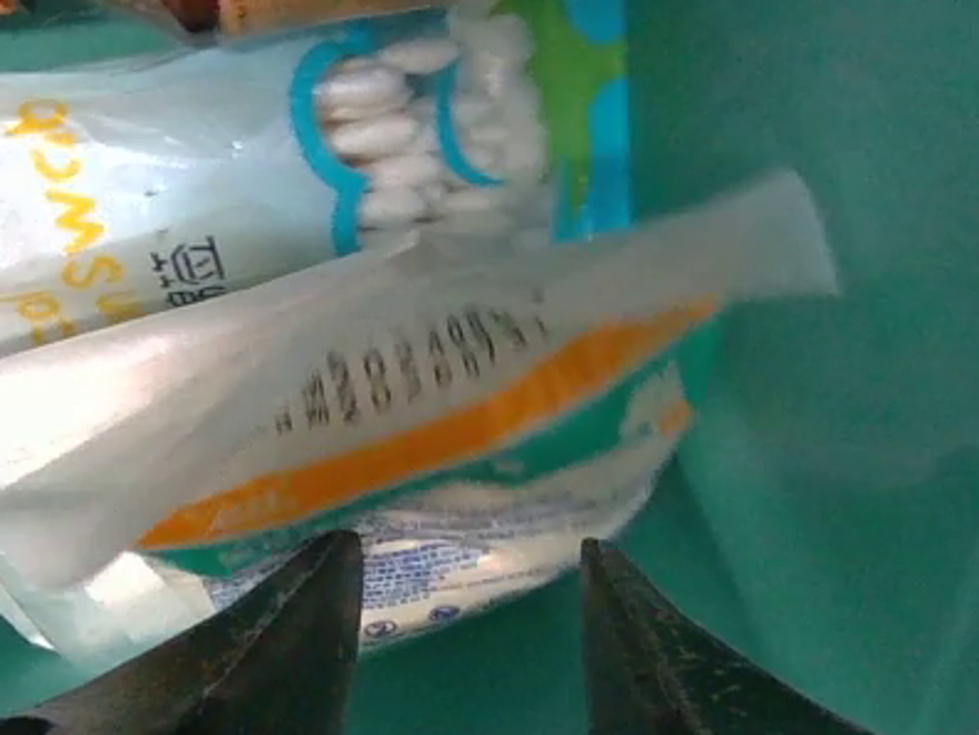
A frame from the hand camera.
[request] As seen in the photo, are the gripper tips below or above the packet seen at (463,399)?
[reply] below
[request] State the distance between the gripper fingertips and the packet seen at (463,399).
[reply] 0.033 m
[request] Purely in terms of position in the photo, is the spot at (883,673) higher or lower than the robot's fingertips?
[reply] lower
